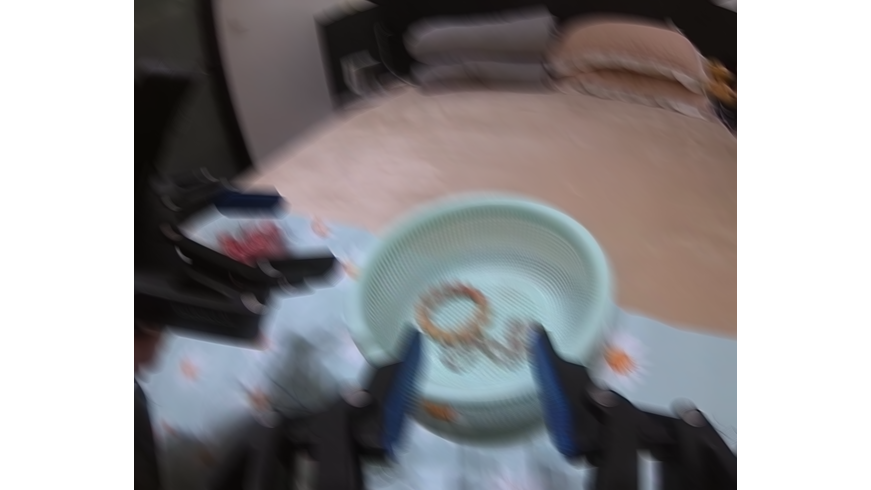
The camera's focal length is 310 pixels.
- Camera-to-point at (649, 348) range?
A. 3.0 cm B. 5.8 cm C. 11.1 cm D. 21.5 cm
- D
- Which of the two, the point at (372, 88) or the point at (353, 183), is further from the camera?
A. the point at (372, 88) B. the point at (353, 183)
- A
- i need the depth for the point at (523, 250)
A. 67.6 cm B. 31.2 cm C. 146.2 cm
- B
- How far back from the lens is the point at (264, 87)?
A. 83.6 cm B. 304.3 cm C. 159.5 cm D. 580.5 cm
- C
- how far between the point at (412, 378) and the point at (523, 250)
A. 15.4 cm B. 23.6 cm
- B
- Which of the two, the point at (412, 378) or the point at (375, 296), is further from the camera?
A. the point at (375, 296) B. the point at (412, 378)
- A
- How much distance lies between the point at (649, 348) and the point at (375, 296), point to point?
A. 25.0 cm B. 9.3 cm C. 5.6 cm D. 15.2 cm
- A
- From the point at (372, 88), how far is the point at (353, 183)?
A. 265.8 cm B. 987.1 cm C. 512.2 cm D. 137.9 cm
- D
